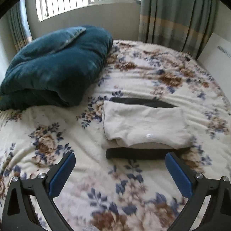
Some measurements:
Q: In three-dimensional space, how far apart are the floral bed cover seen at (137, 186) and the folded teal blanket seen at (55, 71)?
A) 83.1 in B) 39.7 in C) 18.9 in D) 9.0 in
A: C
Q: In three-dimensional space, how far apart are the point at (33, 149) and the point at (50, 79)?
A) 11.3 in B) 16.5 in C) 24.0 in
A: A
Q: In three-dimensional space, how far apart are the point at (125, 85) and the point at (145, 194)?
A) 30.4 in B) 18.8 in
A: B
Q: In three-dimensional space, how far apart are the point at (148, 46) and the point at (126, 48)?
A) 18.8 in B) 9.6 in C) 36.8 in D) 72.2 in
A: B
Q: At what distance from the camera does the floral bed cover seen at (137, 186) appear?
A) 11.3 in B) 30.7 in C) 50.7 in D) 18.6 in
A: A
